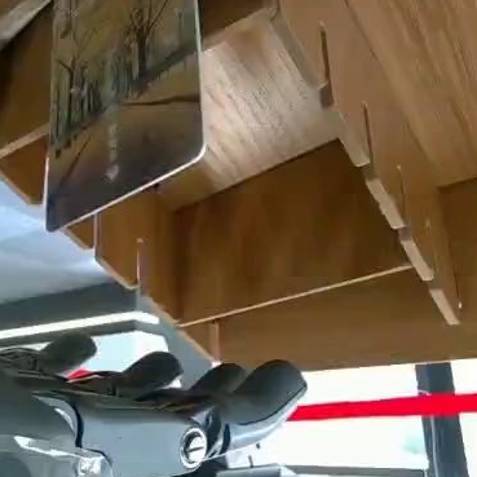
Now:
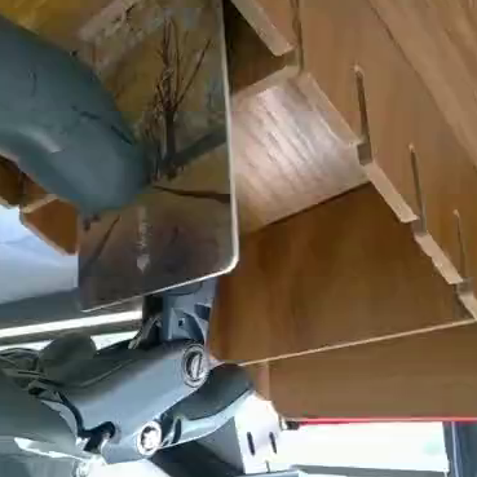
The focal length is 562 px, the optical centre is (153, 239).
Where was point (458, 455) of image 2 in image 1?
[437, 451]
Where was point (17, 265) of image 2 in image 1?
[0, 268]
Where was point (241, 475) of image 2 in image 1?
[224, 469]
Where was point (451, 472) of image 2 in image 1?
[431, 469]
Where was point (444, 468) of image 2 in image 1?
[424, 466]
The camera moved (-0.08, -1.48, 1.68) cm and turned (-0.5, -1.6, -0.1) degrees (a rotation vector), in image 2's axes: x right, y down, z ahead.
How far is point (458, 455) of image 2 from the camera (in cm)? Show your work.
Match in image 1: (437, 451)
Lens distortion: small
Corrected for the turn = (437, 451) rotated by (0.5, 1.6, 0.1) degrees = (456, 449)
Shift in y = 449 - 455 = -6 px, too small to triangulate
Depth by eye ≈ 284.1 cm
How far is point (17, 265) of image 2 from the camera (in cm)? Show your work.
Match in image 1: (0, 268)
Lens distortion: small
Corrected for the turn = (0, 268) rotated by (0.5, 1.6, 0.1) degrees = (17, 263)
Shift in y = 263 - 265 = -2 px, too small to triangulate
Depth by eye ≈ 319.0 cm
